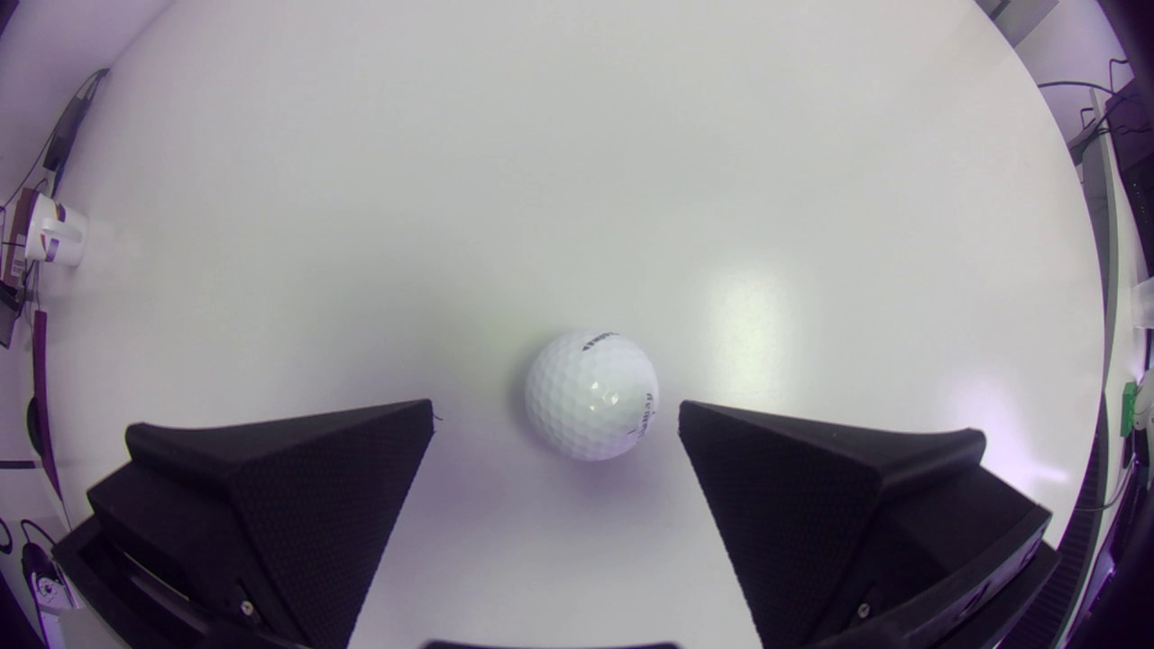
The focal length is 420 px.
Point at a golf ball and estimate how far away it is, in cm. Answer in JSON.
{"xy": [592, 395], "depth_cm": 11.4}
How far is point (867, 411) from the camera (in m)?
0.139
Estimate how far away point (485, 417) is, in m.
0.157
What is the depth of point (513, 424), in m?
0.155
